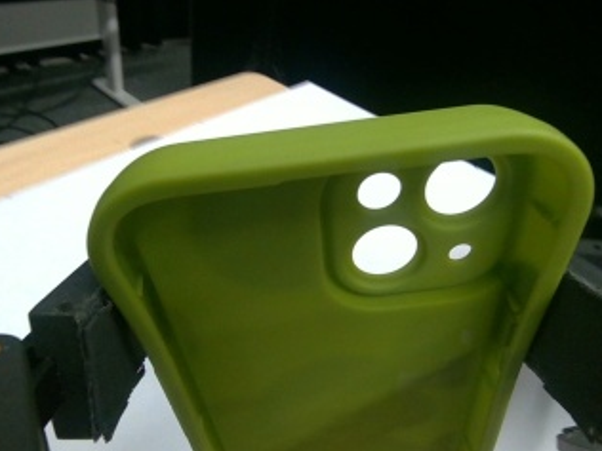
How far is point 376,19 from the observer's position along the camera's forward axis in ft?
3.585

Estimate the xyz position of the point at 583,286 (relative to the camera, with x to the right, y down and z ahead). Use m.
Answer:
(0.049, 0.011, 0.072)

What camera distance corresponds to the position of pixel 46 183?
328 millimetres

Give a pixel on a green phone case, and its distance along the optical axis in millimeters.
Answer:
(345, 311), 83 millimeters

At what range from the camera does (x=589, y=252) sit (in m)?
0.220

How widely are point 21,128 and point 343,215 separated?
5.737 feet

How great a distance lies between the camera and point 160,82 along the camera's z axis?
1.883 metres

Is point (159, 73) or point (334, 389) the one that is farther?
point (159, 73)

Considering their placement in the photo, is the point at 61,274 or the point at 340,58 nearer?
the point at 61,274

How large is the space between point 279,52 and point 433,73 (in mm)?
667

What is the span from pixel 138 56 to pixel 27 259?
2067 millimetres

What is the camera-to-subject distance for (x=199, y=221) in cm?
7.0

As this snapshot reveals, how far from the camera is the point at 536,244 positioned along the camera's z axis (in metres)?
0.075

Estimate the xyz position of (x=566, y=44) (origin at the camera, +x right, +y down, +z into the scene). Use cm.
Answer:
(49.3, -33.6, 77.3)

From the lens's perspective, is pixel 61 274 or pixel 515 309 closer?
pixel 515 309

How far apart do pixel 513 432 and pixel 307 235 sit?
0.256 meters

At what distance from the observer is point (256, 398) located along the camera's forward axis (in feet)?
0.308

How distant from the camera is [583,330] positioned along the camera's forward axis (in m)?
0.072
